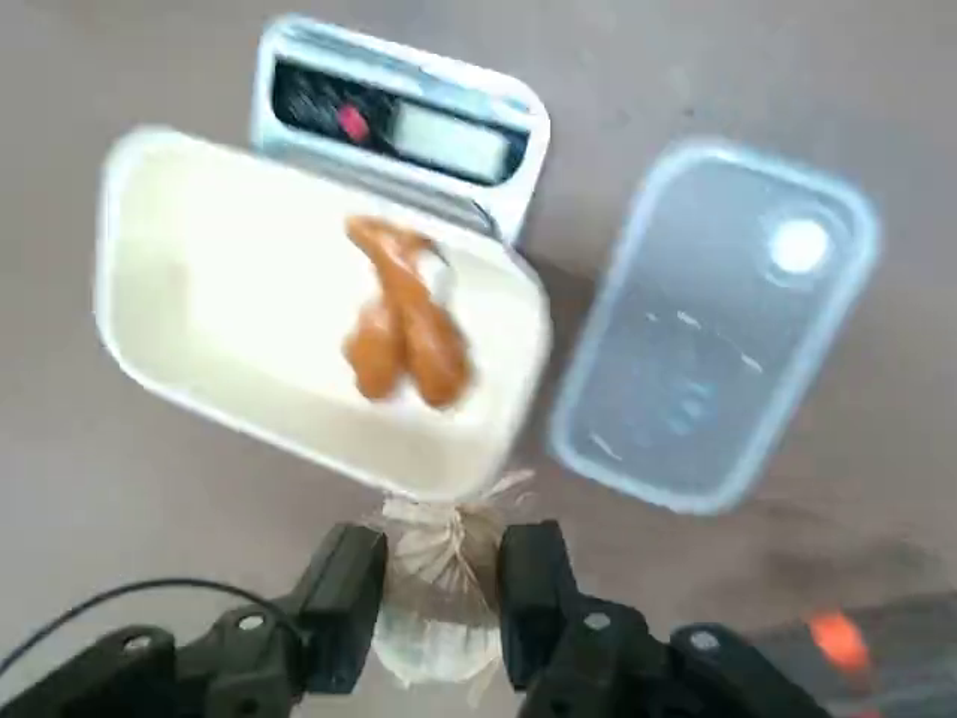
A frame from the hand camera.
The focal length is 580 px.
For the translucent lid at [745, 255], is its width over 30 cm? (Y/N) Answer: N
